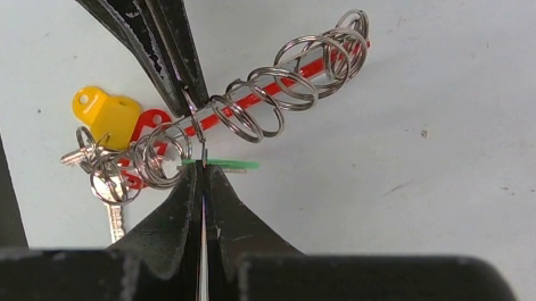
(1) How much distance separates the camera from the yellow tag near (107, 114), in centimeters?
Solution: approx. 26.7 centimeters
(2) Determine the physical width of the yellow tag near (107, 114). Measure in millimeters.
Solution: approx. 28 millimeters
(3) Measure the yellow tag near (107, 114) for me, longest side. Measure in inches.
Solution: approx. 1.6 inches
